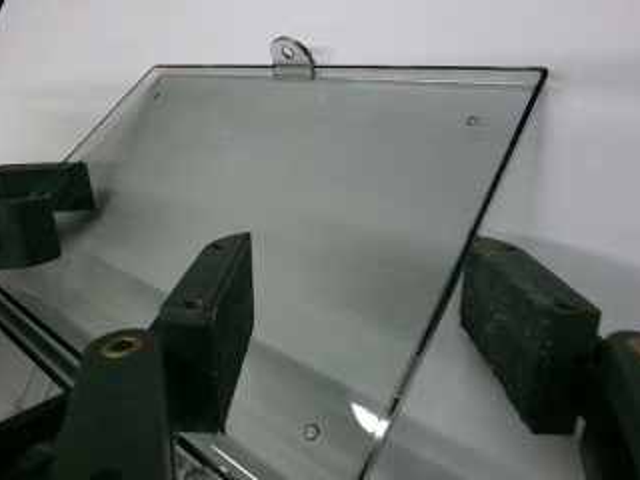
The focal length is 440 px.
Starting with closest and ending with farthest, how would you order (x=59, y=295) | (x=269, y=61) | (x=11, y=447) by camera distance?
(x=11, y=447), (x=269, y=61), (x=59, y=295)

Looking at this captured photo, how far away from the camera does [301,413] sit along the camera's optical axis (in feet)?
0.415

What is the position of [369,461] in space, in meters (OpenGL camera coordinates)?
(0.013, -0.058, -0.113)

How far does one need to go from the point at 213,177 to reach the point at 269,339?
7.4 centimetres

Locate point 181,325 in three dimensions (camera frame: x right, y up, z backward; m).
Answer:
(-0.020, -0.012, -0.062)

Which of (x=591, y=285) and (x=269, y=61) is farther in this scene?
(x=269, y=61)

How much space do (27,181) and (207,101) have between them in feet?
0.290

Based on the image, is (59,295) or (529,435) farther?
(59,295)

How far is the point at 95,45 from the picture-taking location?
27.1 cm

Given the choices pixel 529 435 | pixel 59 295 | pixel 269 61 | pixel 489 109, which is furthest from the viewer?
pixel 59 295

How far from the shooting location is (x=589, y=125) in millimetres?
109

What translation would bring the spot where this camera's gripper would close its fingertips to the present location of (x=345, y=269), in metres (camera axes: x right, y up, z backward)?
(-0.001, -0.002, -0.021)

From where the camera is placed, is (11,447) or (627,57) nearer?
(11,447)

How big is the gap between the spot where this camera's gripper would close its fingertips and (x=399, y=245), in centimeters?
2.1

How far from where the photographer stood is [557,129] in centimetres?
11.3

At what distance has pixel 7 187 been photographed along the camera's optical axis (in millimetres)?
193

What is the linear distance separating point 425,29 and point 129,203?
0.146 metres

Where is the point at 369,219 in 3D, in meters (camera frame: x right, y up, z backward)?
(0.015, 0.006, -0.134)

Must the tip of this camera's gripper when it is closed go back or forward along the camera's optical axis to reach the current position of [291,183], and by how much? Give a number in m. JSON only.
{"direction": "forward", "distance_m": 0.042}

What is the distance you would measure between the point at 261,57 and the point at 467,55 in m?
0.089

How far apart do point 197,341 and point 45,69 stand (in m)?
0.324

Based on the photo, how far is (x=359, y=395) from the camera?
12.0 centimetres

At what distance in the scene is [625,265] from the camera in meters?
0.097

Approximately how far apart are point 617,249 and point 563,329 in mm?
48

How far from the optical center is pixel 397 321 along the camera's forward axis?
12.0 centimetres

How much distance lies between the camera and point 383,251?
5.07 inches

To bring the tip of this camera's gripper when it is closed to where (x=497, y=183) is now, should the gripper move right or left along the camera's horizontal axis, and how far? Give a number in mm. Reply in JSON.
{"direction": "right", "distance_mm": 37}
